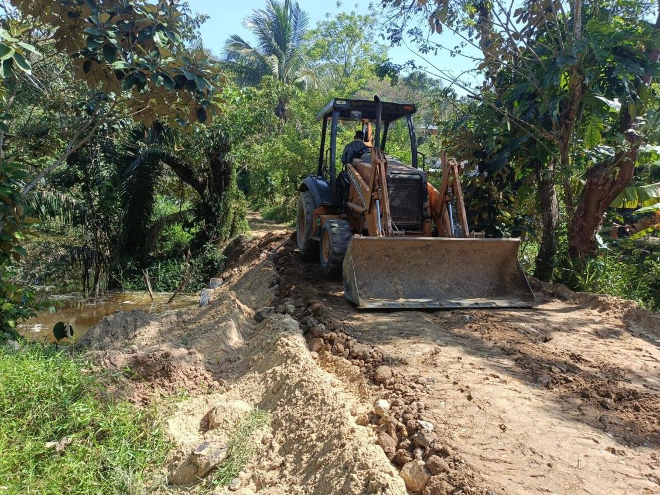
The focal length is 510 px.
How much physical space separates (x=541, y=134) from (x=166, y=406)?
6248mm

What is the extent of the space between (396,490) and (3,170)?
15.9 feet

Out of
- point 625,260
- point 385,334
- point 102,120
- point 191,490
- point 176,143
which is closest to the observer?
point 191,490

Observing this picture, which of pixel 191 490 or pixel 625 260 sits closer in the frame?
pixel 191 490

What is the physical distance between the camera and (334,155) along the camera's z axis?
762cm

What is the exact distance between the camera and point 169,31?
17.5 ft

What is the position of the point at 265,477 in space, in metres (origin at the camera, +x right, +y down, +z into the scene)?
(-0.42, 1.49, 3.31)

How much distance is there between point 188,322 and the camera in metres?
6.39

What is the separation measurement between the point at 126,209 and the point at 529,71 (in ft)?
30.1

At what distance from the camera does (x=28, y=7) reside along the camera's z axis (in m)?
5.47

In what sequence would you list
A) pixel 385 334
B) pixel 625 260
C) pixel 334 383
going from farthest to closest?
pixel 625 260 > pixel 385 334 > pixel 334 383

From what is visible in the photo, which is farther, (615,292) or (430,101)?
(430,101)

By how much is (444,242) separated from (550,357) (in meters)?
2.06

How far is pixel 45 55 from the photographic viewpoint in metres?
8.41

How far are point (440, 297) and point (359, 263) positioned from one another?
1078 millimetres

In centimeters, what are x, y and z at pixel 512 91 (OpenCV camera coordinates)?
(278, -238, 779)

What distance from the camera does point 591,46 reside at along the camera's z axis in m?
6.25

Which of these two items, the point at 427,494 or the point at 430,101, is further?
the point at 430,101

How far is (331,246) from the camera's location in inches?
269

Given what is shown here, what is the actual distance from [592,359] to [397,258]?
7.92 ft

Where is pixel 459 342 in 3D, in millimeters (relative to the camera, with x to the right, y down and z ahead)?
(1216, 891, 4792)

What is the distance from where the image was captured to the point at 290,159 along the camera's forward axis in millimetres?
17388

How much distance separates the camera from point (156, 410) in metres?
4.04
